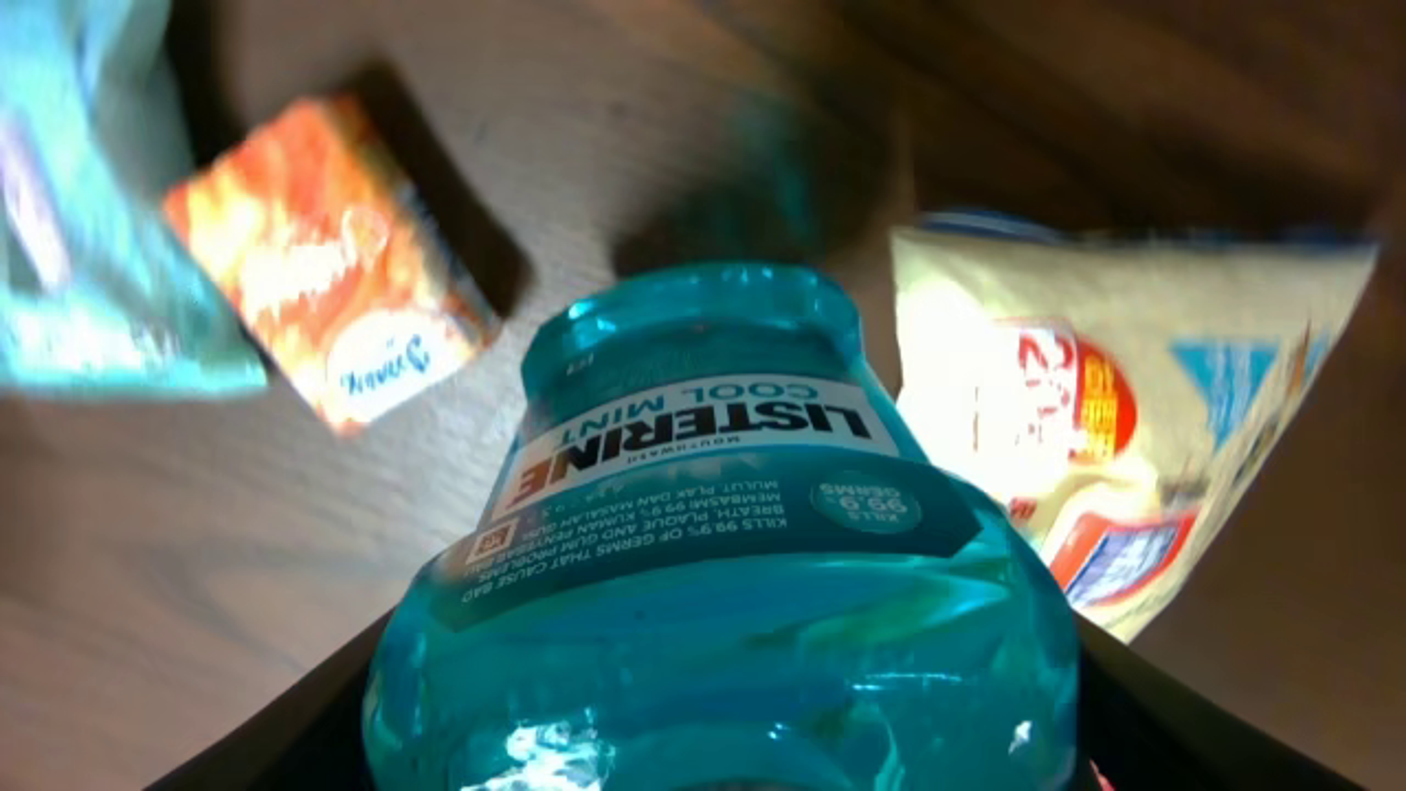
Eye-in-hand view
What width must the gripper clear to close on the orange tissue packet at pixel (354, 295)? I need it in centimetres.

About 5.6 cm, judging by the image.

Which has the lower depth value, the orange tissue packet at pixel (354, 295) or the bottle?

The closer one is the bottle.

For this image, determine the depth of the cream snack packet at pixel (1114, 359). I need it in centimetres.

It's roughly 15.8 cm from the lens.

